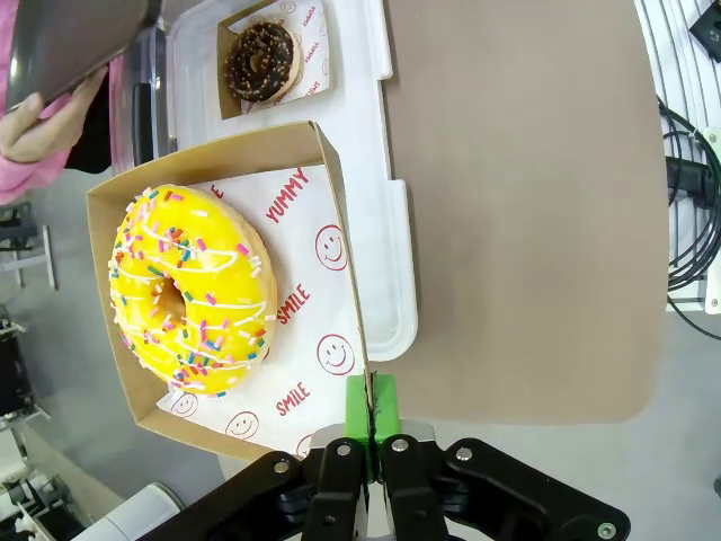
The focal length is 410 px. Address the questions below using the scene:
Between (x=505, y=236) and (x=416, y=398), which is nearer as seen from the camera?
(x=505, y=236)

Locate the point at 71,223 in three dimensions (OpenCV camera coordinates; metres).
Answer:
(-1.906, -0.348, 2.206)

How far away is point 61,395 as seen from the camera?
2.848m

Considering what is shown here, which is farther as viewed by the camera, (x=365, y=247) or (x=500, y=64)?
(x=365, y=247)

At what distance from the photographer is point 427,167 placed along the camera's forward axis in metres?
0.380

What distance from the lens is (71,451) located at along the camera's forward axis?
3.129 m

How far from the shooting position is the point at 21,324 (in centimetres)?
298.5

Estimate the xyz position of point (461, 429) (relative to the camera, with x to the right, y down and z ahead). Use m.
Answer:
(0.113, 0.171, 0.425)

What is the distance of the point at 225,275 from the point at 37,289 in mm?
3591

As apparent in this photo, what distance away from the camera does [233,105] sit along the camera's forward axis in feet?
1.392

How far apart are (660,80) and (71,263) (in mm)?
3015

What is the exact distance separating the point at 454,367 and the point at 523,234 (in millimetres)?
154

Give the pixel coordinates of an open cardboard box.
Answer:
(204, 158)

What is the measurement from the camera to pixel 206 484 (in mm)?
2133

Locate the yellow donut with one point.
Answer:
(193, 291)

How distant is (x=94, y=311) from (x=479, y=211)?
8.649 feet

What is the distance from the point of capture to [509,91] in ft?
1.091

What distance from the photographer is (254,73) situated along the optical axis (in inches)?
15.72

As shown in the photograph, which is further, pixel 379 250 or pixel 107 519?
pixel 107 519
